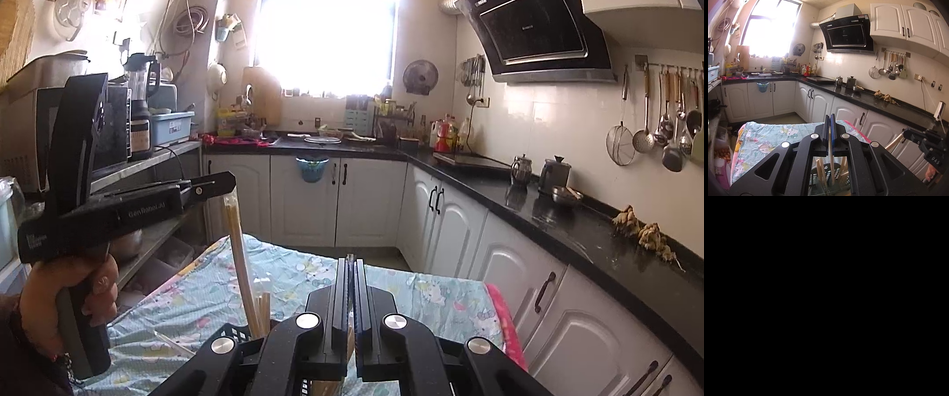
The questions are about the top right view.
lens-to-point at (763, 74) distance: 119.4 cm.
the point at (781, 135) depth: 44.6 cm.
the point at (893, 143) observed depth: 12.7 cm.
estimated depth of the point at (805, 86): 134.1 cm.
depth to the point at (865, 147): 7.2 cm.
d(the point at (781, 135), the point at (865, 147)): 51.2 cm.
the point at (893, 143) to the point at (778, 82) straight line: 146.9 cm.
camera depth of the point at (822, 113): 114.7 cm.
